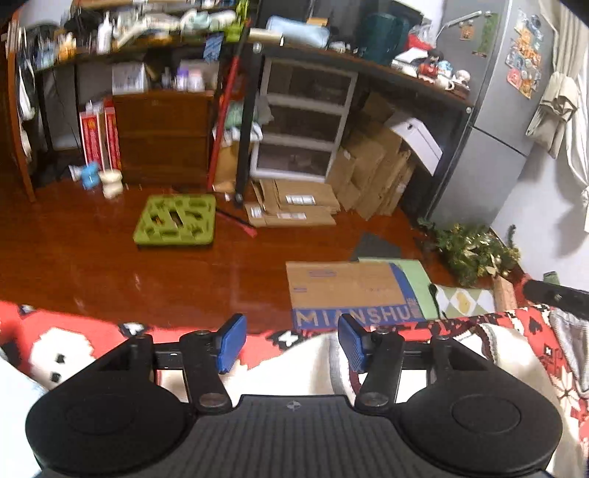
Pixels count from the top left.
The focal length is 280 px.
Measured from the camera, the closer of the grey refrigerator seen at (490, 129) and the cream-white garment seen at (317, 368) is the cream-white garment.
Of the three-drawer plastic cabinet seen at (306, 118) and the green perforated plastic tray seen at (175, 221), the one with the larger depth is the three-drawer plastic cabinet.
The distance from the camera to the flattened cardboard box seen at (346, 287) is 94 centimeters.
